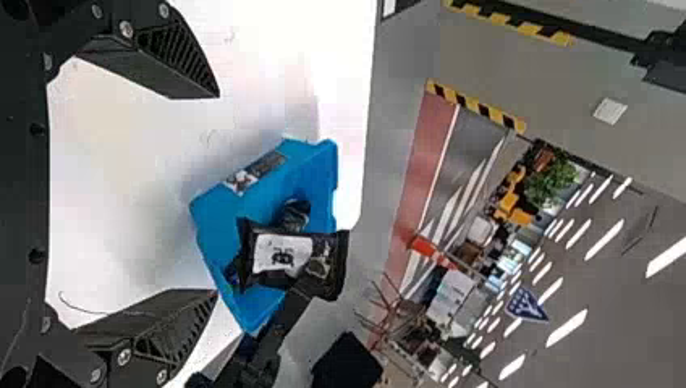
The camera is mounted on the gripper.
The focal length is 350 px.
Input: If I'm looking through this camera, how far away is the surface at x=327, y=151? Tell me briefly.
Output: 1.7 feet.
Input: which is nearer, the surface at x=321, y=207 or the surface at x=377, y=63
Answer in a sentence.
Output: The surface at x=321, y=207 sits closer.
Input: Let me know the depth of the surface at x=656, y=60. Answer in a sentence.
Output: The surface at x=656, y=60 sits about 3.8 feet away.
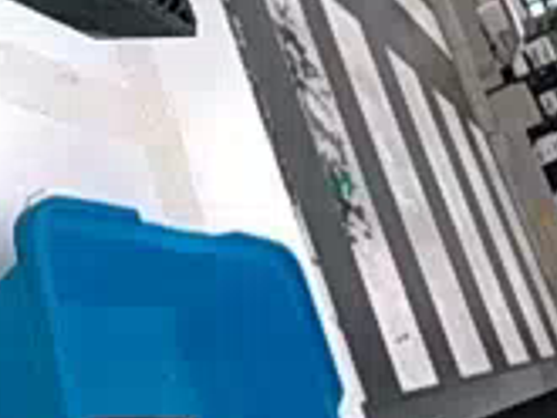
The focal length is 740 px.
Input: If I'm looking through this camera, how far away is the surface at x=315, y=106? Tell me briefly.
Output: 10.5 feet.
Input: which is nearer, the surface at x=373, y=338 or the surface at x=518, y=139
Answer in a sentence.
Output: The surface at x=373, y=338 sits closer.
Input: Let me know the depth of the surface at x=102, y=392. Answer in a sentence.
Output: The surface at x=102, y=392 sits about 1.5 feet away.
